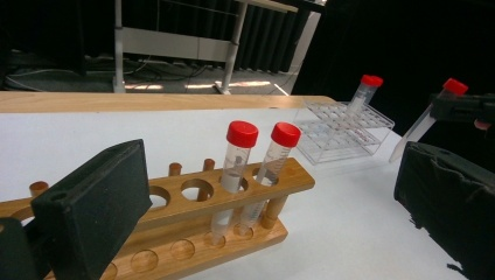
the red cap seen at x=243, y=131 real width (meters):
0.02
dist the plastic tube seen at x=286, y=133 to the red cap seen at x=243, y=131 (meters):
0.04
